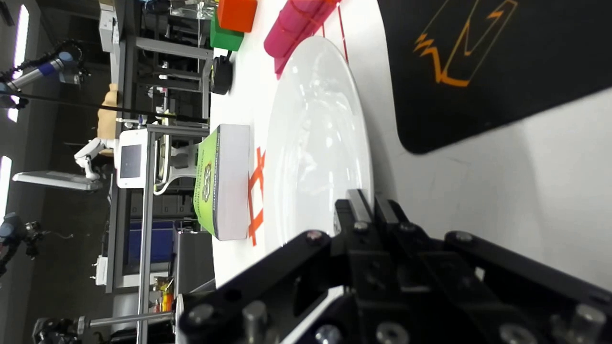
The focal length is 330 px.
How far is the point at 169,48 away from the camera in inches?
117.40

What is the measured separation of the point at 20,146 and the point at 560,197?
583.6cm

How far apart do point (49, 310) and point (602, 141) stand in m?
6.132

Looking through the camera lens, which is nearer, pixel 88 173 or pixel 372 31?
pixel 372 31

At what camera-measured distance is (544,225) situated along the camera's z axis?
122 millimetres

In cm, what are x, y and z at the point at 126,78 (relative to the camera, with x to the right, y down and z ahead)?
(-146.5, -78.7, 275.5)

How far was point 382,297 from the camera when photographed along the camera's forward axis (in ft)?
0.272

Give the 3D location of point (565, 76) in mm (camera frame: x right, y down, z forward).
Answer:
(94, -34, 116)

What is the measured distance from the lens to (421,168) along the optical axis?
0.586 feet

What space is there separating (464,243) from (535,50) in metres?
0.079

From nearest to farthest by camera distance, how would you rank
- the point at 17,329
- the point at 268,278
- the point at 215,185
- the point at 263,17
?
the point at 268,278 → the point at 263,17 → the point at 215,185 → the point at 17,329

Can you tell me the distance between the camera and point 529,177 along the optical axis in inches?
5.00

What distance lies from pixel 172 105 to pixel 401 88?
16.218 feet

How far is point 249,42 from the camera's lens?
1.762ft

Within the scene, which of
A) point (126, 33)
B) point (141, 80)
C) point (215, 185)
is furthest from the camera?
point (141, 80)

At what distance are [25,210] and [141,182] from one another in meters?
3.797

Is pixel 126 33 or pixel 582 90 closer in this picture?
pixel 582 90

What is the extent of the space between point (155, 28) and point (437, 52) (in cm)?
451.8

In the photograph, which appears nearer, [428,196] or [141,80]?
[428,196]

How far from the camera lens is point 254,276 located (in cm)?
9.8

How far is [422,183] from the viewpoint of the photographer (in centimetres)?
17.7

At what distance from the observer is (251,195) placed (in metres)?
0.494

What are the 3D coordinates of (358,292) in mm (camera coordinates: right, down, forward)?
(15, 31, 85)
